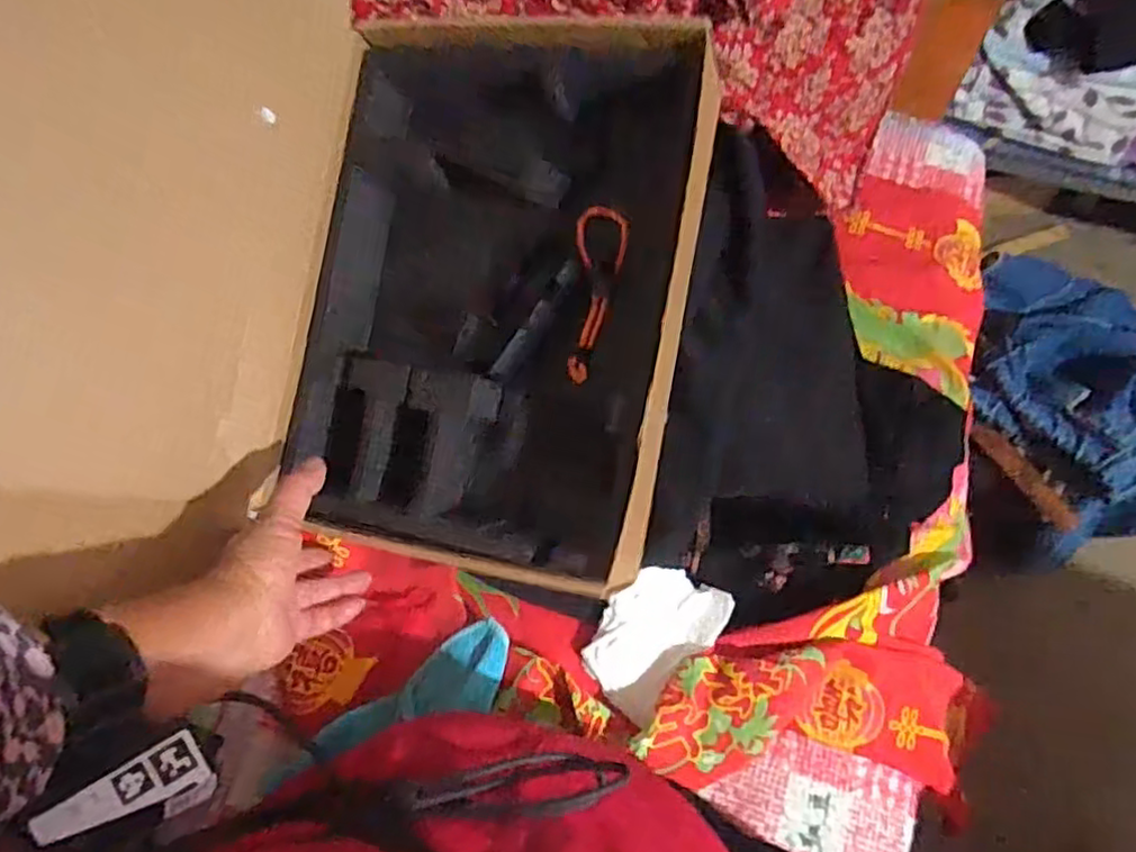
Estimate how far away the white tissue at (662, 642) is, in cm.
55.6
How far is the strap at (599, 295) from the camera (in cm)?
51.7
